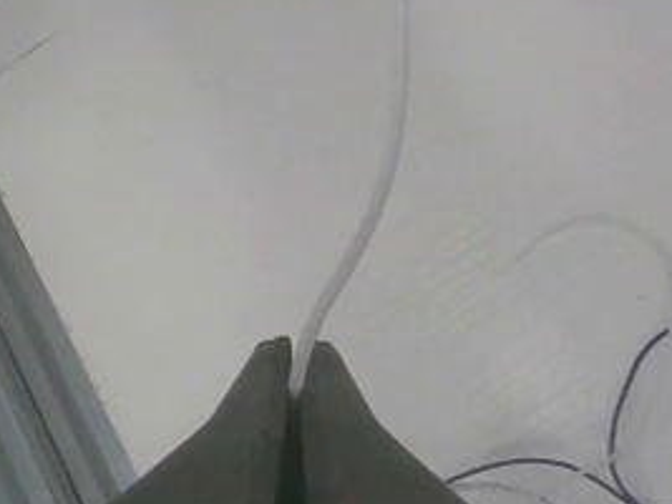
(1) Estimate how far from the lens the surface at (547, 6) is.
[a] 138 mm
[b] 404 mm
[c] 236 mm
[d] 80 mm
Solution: [b] 404 mm
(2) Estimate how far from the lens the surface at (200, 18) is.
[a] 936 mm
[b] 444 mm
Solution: [b] 444 mm
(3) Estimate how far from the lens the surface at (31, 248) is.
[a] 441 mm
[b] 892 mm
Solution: [a] 441 mm
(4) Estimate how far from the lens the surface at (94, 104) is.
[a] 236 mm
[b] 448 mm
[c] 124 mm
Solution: [b] 448 mm
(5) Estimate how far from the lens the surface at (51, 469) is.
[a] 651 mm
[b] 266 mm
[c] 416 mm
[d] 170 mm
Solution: [c] 416 mm
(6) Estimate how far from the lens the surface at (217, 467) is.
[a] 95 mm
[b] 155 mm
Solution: [a] 95 mm
